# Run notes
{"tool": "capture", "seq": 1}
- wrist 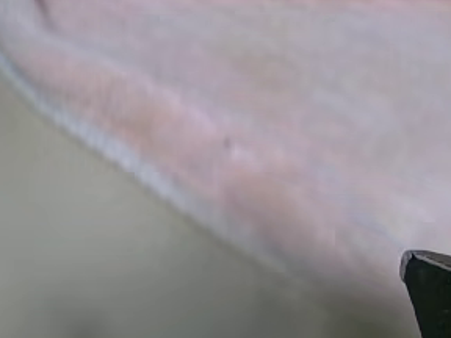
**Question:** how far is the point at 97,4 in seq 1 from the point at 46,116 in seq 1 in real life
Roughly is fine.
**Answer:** 6 centimetres.

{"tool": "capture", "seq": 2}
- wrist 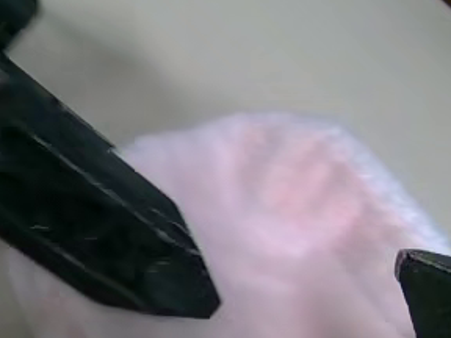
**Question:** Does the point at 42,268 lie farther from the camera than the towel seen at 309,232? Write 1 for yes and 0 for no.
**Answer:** 0

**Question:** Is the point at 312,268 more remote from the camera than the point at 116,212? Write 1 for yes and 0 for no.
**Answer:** 1

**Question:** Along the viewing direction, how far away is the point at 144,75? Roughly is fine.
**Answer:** 25 centimetres.

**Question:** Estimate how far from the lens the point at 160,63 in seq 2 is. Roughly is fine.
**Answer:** 26 centimetres.

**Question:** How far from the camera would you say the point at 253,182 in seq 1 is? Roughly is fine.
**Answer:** 18 centimetres.

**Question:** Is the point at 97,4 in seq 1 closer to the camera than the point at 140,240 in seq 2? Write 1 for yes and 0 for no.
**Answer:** 0

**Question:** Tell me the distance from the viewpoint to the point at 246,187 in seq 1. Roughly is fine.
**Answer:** 18 centimetres.

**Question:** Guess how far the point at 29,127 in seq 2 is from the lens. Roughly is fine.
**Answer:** 12 centimetres.

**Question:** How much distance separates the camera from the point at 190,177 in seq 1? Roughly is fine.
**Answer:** 18 centimetres.

